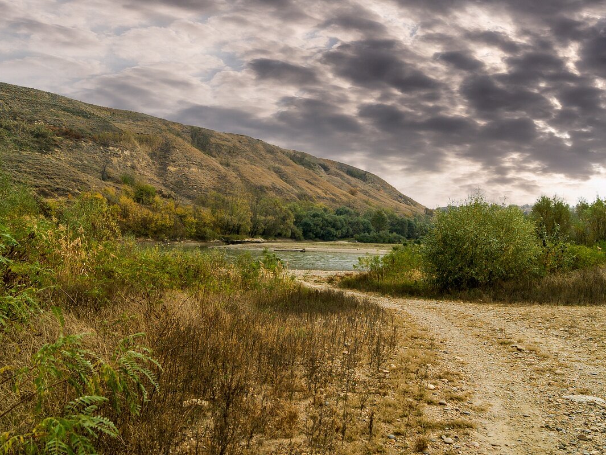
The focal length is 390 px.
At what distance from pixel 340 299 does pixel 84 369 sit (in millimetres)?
10473

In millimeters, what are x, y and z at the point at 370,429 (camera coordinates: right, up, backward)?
(788, -2355, -4598)

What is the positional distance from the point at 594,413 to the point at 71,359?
6.39 metres

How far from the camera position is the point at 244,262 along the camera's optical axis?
15.5m

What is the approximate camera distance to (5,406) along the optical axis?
136 inches

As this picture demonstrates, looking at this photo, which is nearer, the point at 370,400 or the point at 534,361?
the point at 370,400

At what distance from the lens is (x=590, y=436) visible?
15.2 feet

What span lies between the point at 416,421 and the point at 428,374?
191 centimetres

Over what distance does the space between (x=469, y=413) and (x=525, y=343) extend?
456cm

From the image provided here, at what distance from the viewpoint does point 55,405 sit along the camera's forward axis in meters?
3.32

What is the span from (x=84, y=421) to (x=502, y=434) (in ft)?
14.8

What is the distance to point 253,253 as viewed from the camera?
51987 mm

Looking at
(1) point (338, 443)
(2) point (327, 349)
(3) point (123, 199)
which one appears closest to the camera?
(1) point (338, 443)

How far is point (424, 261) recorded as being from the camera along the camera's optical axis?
17.9 m

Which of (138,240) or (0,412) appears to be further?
(138,240)

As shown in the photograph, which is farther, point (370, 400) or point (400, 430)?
point (370, 400)

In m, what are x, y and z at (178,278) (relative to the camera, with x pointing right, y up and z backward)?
(-3.56, -1.46, -11.28)

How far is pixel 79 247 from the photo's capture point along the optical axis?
33.5ft

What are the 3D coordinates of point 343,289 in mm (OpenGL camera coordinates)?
(2142, -3229, -20685)

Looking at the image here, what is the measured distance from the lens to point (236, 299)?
10191 millimetres

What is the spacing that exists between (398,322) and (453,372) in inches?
160

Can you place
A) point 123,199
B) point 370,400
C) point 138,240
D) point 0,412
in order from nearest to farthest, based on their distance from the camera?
1. point 0,412
2. point 370,400
3. point 138,240
4. point 123,199

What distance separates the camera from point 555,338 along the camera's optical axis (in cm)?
931
